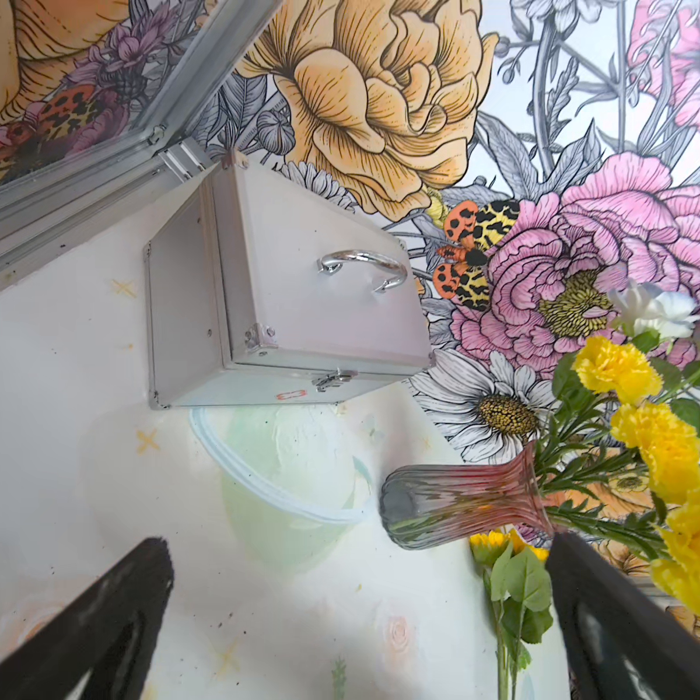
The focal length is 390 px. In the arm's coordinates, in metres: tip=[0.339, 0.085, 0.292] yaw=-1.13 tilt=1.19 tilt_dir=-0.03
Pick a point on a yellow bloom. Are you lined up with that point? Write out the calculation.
Yellow bloom: at (615, 368)
Spot straight below the gripper: (38, 569)
Error right in the picture ≈ 0.287 m
Error up in the picture ≈ 0.138 m
Picture right, in the arm's axes = (cos(yaw), sin(yaw)) = (cos(-1.13), sin(-1.13)) = (0.427, -0.904)
Picture up, in the arm's axes = (-sin(yaw), cos(yaw)) = (0.904, 0.427)
Move = error right · picture right + error up · picture up = 0.287 · (0.427, -0.904) + 0.138 · (0.904, 0.427) = (0.247, -0.201) m
Target = tip + move = (0.339, 0.085) + (0.247, -0.201) = (0.586, -0.116) m
Distance to move = √(0.247² + (-0.201)²) = 0.318 m
Lined up (within 0.02 m)? 0.318 ≥ 0.02, so no
